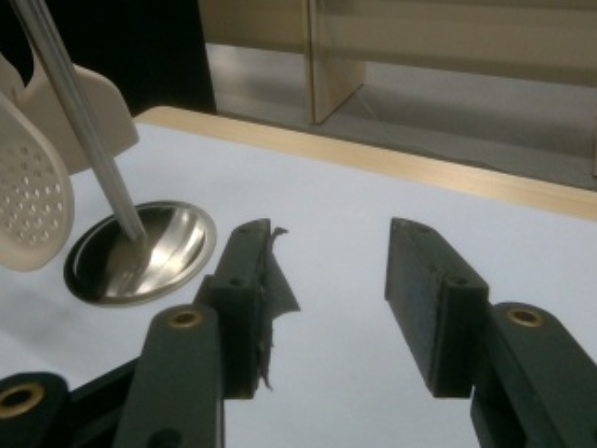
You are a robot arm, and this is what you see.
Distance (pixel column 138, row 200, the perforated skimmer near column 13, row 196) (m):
0.18
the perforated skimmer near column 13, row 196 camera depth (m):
0.29
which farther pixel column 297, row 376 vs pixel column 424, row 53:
pixel column 424, row 53
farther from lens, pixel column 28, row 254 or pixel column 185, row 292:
pixel column 185, row 292
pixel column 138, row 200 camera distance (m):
0.46
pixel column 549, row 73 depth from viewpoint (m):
1.42
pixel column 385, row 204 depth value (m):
0.43
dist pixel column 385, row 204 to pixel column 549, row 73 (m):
1.36
